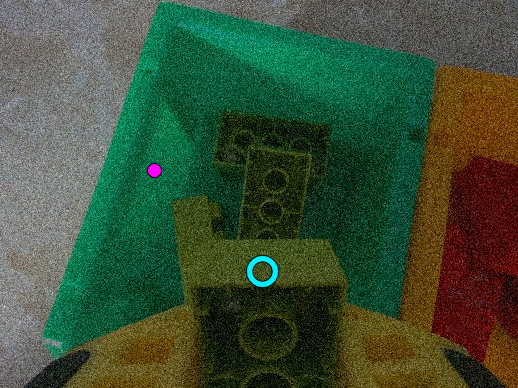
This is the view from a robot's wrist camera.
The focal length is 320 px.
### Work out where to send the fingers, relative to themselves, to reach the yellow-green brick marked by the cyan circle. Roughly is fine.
right 0 millimetres / up 27 millimetres / back 13 millimetres

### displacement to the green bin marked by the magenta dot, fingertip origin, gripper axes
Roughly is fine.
left 48 millimetres / up 21 millimetres / forward 66 millimetres

